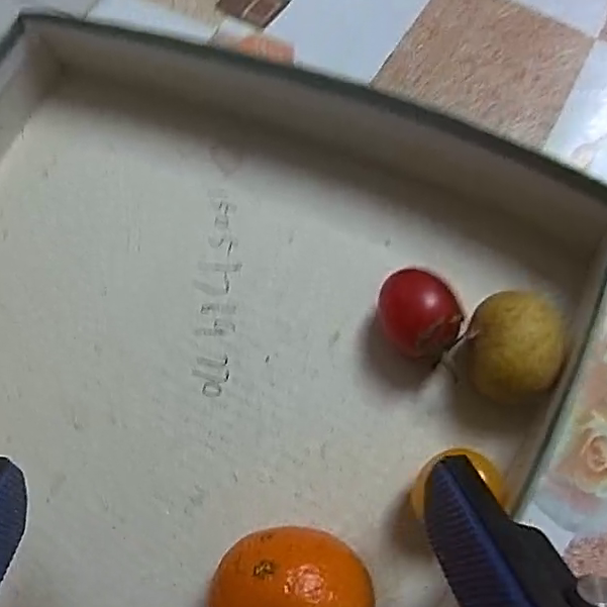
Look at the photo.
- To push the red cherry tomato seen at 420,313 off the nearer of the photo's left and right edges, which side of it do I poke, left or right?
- Left.
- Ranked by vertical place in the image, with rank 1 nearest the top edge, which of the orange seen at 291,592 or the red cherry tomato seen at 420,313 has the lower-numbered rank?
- The red cherry tomato.
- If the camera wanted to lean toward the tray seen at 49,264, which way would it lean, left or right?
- Left.
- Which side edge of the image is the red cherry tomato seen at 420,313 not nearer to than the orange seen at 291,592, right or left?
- Left.
